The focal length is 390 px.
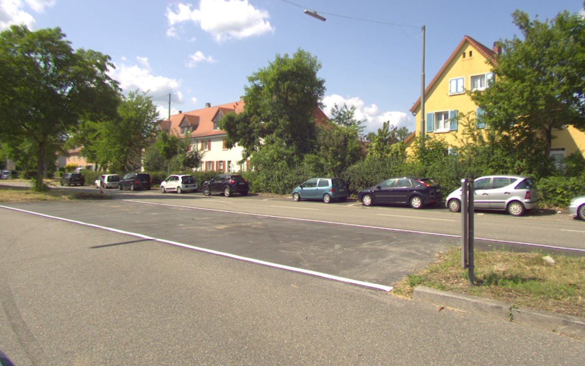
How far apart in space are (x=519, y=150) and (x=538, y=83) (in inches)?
125

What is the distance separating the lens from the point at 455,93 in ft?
91.7

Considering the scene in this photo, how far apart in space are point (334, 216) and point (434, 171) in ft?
28.8

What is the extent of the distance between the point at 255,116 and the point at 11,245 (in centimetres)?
2409

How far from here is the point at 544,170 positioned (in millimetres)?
17300

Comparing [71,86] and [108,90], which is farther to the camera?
[108,90]

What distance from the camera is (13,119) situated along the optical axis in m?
21.9

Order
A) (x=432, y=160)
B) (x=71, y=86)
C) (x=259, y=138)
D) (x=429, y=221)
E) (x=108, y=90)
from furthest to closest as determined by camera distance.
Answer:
(x=259, y=138) > (x=108, y=90) > (x=71, y=86) > (x=432, y=160) > (x=429, y=221)

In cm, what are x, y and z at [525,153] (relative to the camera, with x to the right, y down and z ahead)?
(1094, -133, 1792)

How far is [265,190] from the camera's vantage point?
28.7m

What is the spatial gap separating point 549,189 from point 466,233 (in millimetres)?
9735

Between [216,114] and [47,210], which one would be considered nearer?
[47,210]

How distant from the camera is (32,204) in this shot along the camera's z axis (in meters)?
19.5

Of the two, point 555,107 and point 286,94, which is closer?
point 555,107

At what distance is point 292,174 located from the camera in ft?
87.9

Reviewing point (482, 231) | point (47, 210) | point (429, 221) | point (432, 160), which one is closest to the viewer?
point (482, 231)

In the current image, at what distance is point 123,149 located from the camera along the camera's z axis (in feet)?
145

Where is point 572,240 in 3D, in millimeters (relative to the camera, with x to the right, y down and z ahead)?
(6204, 1239, 8509)

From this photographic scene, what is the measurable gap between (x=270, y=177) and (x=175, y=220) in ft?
53.4

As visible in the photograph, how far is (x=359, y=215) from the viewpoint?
47.3ft

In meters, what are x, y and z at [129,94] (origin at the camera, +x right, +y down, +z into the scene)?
(-19.66, -10.53, 47.85)

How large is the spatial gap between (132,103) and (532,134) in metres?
42.4

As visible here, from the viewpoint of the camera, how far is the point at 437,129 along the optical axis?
29.4 metres
